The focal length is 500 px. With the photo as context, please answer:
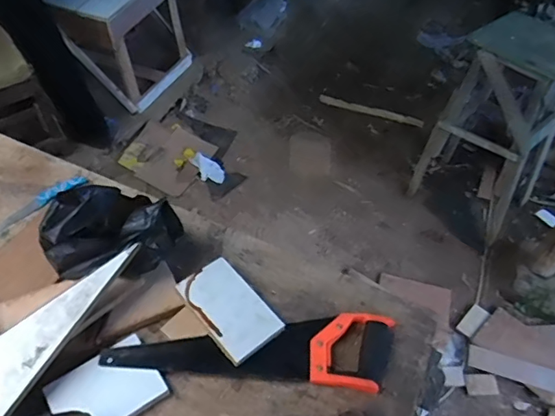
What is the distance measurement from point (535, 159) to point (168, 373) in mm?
1613

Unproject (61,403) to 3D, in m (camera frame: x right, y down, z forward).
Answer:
(-0.299, 0.271, 0.693)

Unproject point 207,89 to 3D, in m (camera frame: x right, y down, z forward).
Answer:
(-0.329, -0.553, 2.337)

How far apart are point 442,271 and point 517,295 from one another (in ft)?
0.807

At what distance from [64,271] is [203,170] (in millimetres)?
1248

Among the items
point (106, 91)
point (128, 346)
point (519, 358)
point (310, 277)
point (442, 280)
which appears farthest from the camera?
point (106, 91)

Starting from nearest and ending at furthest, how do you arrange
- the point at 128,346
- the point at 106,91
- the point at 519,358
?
the point at 128,346, the point at 519,358, the point at 106,91

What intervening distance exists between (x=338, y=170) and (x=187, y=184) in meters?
0.614

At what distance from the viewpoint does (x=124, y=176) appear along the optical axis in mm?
1989

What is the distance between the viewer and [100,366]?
0.722 metres

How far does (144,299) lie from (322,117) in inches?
63.85

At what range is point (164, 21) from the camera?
2.269 meters

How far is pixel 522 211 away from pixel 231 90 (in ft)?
4.495

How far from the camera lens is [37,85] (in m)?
1.773

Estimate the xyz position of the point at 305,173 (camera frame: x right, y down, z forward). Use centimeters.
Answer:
(11.2, -14.0, 202.4)

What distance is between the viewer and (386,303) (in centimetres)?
83.6

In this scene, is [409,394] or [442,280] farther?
[442,280]

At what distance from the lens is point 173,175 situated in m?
2.042

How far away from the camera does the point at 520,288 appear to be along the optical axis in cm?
165.3

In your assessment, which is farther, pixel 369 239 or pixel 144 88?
pixel 144 88

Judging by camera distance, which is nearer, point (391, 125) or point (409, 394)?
point (409, 394)

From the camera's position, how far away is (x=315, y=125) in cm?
220.9

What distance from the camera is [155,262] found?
2.594 ft
